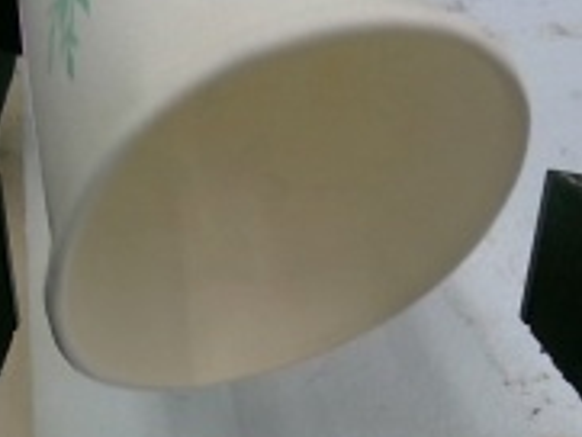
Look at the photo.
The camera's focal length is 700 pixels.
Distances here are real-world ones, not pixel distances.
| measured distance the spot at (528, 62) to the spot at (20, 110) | 25.0 cm. |
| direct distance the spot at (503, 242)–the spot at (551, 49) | 15.3 cm. |
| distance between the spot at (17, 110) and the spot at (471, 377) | 24.4 cm. |
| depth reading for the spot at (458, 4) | 40.8 cm. |
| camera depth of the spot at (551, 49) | 37.0 cm. |
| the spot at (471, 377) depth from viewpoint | 21.6 cm. |
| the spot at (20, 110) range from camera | 33.3 cm. |
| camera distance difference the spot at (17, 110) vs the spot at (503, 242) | 7.2 cm. |
